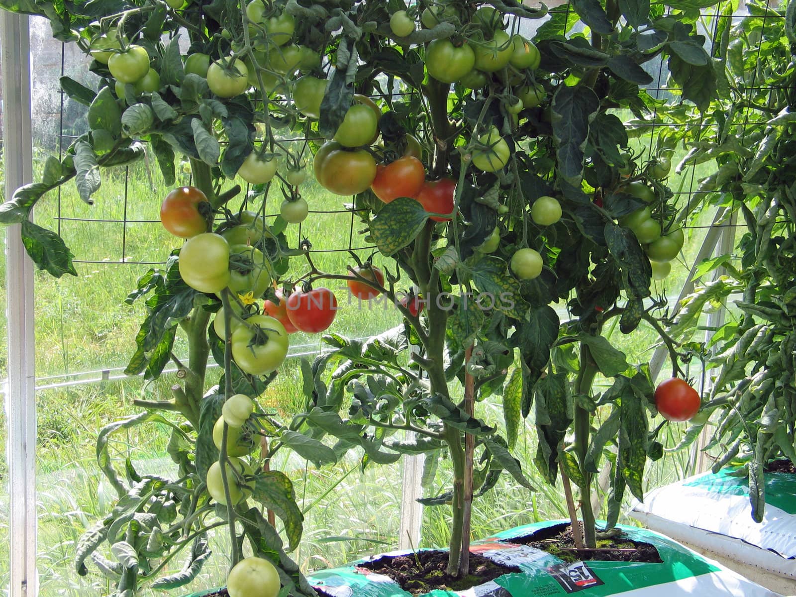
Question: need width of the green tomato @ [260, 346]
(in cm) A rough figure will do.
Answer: 6 centimetres

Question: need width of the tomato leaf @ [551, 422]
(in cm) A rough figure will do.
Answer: 5 centimetres

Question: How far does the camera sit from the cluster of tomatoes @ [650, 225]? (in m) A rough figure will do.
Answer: 1.44 metres

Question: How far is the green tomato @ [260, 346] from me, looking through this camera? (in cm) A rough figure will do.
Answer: 112 centimetres

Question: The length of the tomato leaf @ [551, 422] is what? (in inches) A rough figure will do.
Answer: 6 inches

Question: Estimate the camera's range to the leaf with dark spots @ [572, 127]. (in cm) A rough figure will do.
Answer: 133 centimetres

